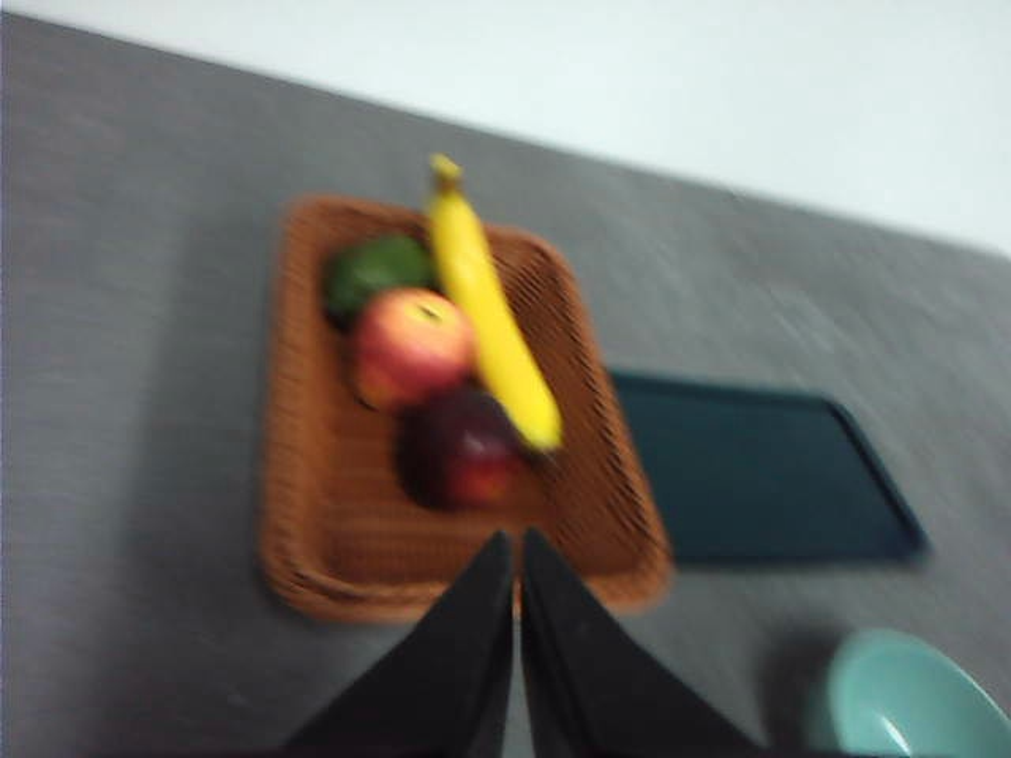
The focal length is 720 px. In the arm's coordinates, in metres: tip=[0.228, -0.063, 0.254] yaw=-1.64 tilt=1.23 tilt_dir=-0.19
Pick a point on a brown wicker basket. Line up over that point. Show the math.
Brown wicker basket: at (308, 521)
Going straight down, the gripper lands: below the image
Error right in the image ≈ -0.039 m
Error up in the image ≈ 0.132 m
Image right, in the arm's axes = (cos(yaw), sin(yaw)) = (cos(-1.64), sin(-1.64)) = (-0.069, -0.998)
Image up, in the arm's axes = (-sin(yaw), cos(yaw)) = (0.998, -0.069)
Move = error right · image right + error up · image up = -0.039 · (-0.069, -0.998) + 0.132 · (0.998, -0.069) = (0.134, 0.030) m
New position = tip + move = (0.228, -0.063) + (0.134, 0.030) = (0.362, -0.033) m
Length of the move = √(0.134² + 0.030²) = 0.137 m
Lined up to begin with (within 0.02 m)? 0.137 ≥ 0.02, so no
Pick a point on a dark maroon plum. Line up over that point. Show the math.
Dark maroon plum: at (463, 449)
Going straight down, the gripper lands: below the image
Error right in the image ≈ 0.024 m
Error up in the image ≈ 0.172 m
Image right, in the arm's axes = (cos(yaw), sin(yaw)) = (cos(-1.64), sin(-1.64)) = (-0.069, -0.998)
Image up, in the arm's axes = (-sin(yaw), cos(yaw)) = (0.998, -0.069)
Move = error right · image right + error up · image up = 0.024 · (-0.069, -0.998) + 0.172 · (0.998, -0.069) = (0.170, -0.036) m
New position = tip + move = (0.228, -0.063) + (0.170, -0.036) = (0.398, -0.099) m
Length of the move = √(0.170² + (-0.036)²) = 0.174 m
Lined up to begin with (within 0.02 m)? 0.174 ≥ 0.02, so no
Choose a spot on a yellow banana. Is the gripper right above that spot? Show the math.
Yellow banana: at (488, 311)
Going straight down, the gripper lands: below the image
Error right in the image ≈ 0.034 m
Error up in the image ≈ 0.296 m
Image right, in the arm's axes = (cos(yaw), sin(yaw)) = (cos(-1.64), sin(-1.64)) = (-0.069, -0.998)
Image up, in the arm's axes = (-sin(yaw), cos(yaw)) = (0.998, -0.069)
Move = error right · image right + error up · image up = 0.034 · (-0.069, -0.998) + 0.296 · (0.998, -0.069) = (0.293, -0.054) m
New position = tip + move = (0.228, -0.063) + (0.293, -0.054) = (0.521, -0.117) m
Length of the move = √(0.293² + (-0.054)²) = 0.298 m
Lined up (within 0.02 m)? 0.298 ≥ 0.02, so no
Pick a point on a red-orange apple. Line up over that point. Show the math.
Red-orange apple: at (409, 346)
Going straight down, the gripper lands: below the image
Error right in the image ≈ -0.012 m
Error up in the image ≈ 0.229 m
Image right, in the arm's axes = (cos(yaw), sin(yaw)) = (cos(-1.64), sin(-1.64)) = (-0.069, -0.998)
Image up, in the arm's axes = (-sin(yaw), cos(yaw)) = (0.998, -0.069)
Move = error right · image right + error up · image up = -0.012 · (-0.069, -0.998) + 0.229 · (0.998, -0.069) = (0.229, -0.004) m
New position = tip + move = (0.228, -0.063) + (0.229, -0.004) = (0.457, -0.067) m
Length of the move = √(0.229² + (-0.004)²) = 0.229 m
Lined up to begin with (within 0.02 m)? 0.229 ≥ 0.02, so no
